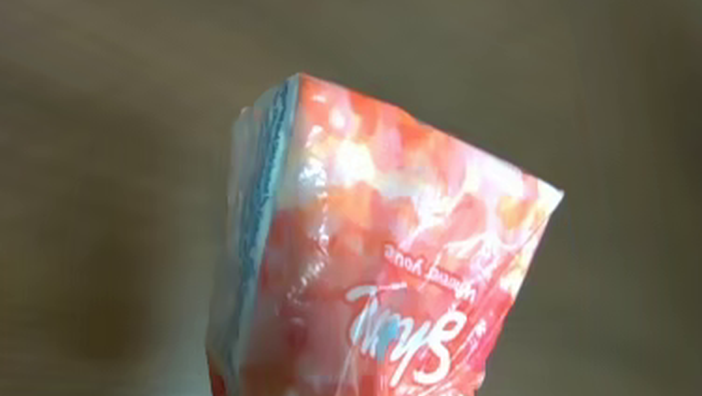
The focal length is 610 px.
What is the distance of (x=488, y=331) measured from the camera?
4.00 inches

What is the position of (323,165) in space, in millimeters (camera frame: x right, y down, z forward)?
(-4, -4, 84)

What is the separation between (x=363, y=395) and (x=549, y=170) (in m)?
0.24

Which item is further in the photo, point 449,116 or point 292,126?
point 449,116

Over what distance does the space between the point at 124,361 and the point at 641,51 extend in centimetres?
43.9

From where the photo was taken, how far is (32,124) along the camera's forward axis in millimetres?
114

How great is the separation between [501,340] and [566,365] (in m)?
0.07

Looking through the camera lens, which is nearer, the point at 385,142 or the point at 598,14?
the point at 385,142

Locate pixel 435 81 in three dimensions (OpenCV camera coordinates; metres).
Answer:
(0.031, -0.043, 0.230)

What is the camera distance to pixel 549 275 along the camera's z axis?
0.939 ft

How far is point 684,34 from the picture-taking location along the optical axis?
513 mm

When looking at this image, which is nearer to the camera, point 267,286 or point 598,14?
point 267,286

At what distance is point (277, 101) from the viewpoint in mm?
85

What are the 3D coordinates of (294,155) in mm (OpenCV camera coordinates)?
(-8, -6, 82)

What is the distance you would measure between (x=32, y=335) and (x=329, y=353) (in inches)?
2.49

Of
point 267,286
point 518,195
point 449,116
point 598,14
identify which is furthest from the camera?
point 598,14

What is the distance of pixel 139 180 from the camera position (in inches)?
5.13

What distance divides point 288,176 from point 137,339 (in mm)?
65

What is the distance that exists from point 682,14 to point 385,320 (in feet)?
1.64

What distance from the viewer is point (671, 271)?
449mm

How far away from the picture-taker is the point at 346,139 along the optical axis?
8.5cm

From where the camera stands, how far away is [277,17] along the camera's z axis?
0.17m

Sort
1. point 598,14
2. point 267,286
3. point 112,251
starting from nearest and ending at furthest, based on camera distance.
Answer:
point 267,286 < point 112,251 < point 598,14
